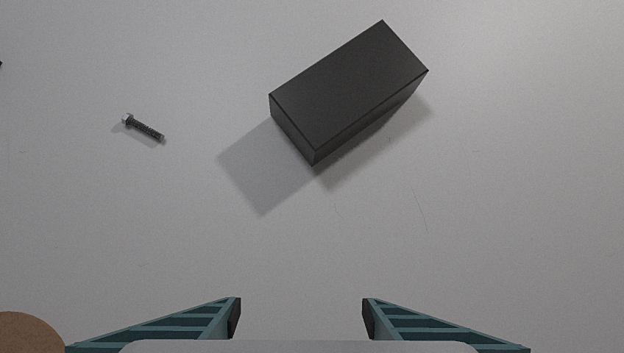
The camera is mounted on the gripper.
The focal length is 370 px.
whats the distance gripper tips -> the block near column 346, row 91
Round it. about 15cm
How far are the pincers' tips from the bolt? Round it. about 19cm
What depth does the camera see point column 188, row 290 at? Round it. about 24cm
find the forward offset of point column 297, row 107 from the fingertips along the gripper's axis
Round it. about 12cm
